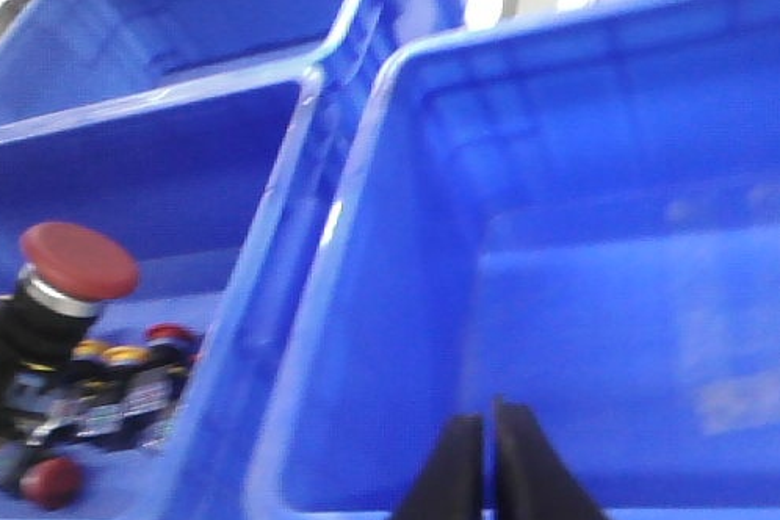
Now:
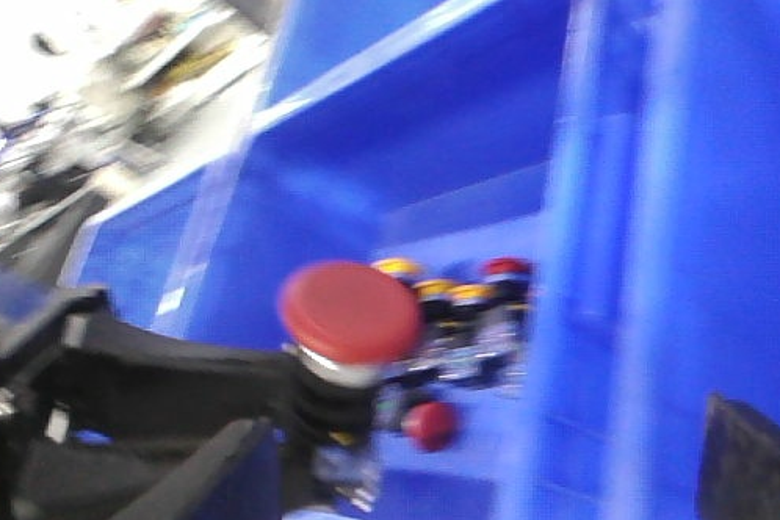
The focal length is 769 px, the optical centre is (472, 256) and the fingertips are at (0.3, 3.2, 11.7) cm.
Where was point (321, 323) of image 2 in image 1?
[55, 254]
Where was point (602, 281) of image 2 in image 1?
[272, 320]
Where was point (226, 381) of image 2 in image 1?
out of view
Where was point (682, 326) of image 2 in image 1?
[333, 349]
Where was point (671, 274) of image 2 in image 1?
[331, 309]
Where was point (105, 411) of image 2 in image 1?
out of view
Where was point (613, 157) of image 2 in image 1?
[300, 229]
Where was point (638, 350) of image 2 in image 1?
[296, 357]
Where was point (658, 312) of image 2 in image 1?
[317, 332]
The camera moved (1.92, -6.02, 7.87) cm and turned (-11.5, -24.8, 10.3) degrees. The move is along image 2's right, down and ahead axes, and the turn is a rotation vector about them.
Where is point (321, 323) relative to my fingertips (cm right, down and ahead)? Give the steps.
In image 1: (55, 254)
Lens distortion: small
Without the rotation = (55, 254) rotated by (11.5, 24.8, -10.3) degrees = (412, 145)
Disparity in y = 145 - 323 = -178 px
Pixels from centre = 145 - 256 = -111 px
Depth = (focal length * move down - pixels from centre * move ahead) / disparity = (769 * (-6.02) - (-111) * 7.87) / (-178) = (-4629.38 - (-873.57)) / (-178) = -3755.81 / (-178) = 21.1 cm
Right of the camera = (x - centre x) * depth / focal length = (321 - 472) * 21.1 / 769 = -4.1 cm
Down from the camera = (y - centre y) * depth / focal length = (323 - 256) * 21.1 / 769 = 1.8 cm
From the fingertips = (right, down, depth) - fingertips = (-4.1, 1.8, 21.1) - (0.3, 3.2, 11.7) = (-4.4, -1.4, 9.4) cm
Between the fingers? no
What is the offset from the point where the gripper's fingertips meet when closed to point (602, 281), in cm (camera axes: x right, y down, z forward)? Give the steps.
In image 1: (272, 320)
Lens distortion: small
Without the rotation = (272, 320) rotated by (11.5, 24.8, -10.3) degrees = (610, 168)
Disparity in y = 168 - 281 = -113 px
Pixels from centre = 168 - 256 = -88 px
Depth = (focal length * move down - pixels from centre * move ahead) / disparity = (769 * (-6.02) - (-88) * 7.87) / (-113) = (-4629.38 - (-692.56)) / (-113) = -3936.82 / (-113) = 34.8 cm
Right of the camera = (x - centre x) * depth / focal length = (602 - 472) * 34.8 / 769 = 5.9 cm
Down from the camera = (y - centre y) * depth / focal length = (281 - 256) * 34.8 / 769 = 1.1 cm
From the fingertips = (right, down, depth) - fingertips = (5.9, 1.1, 34.8) - (0.3, 3.2, 11.7) = (5.6, -2.1, 23.1) cm
Between the fingers? no
